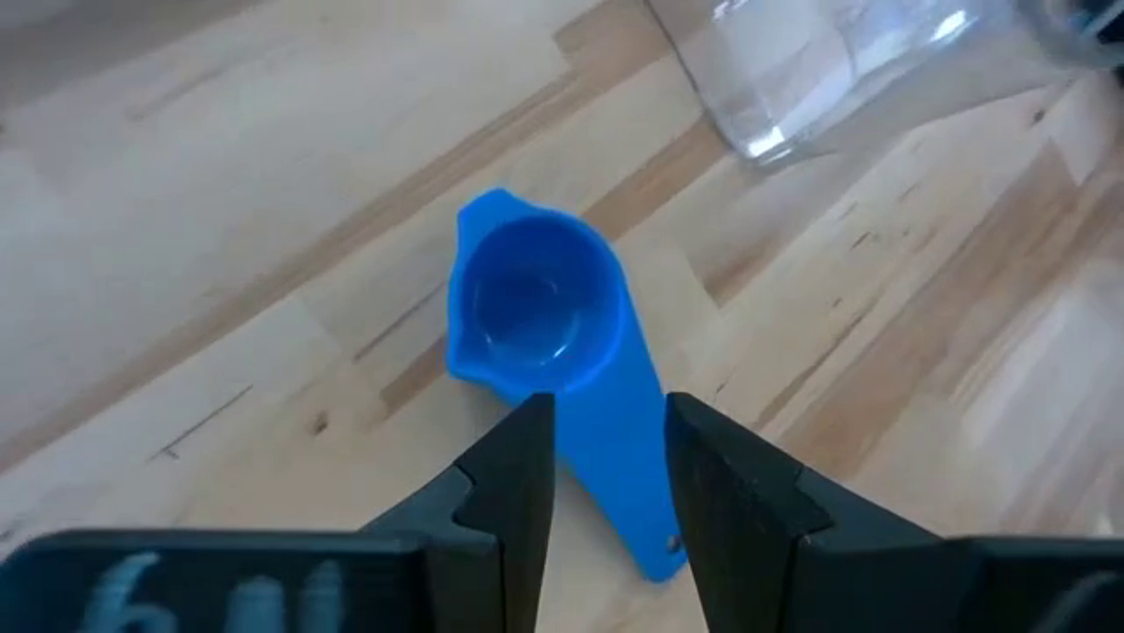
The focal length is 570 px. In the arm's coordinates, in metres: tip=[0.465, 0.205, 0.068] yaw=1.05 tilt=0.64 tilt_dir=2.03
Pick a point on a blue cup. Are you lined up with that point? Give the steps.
Blue cup: at (545, 324)
Spot straight below the gripper: (511, 420)
Gap right in the image ≈ 0.005 m
Gap up in the image ≈ 0.027 m
Image right, in the arm's axes = (cos(yaw), sin(yaw)) = (cos(1.05), sin(1.05)) = (0.498, 0.867)
Image up, in the arm's axes = (-sin(yaw), cos(yaw)) = (-0.867, 0.498)
Move = gap right × image right + gap up × image up = 0.005 × (0.498, 0.867) + 0.027 × (-0.867, 0.498) = (-0.021, 0.018) m
Goal = tip + move = (0.465, 0.205) + (-0.021, 0.018) = (0.444, 0.223) m
Length of the move = √((-0.021)² + 0.018²) = 0.028 m
Lined up (within 0.02 m)? 0.028 ≥ 0.02, so no
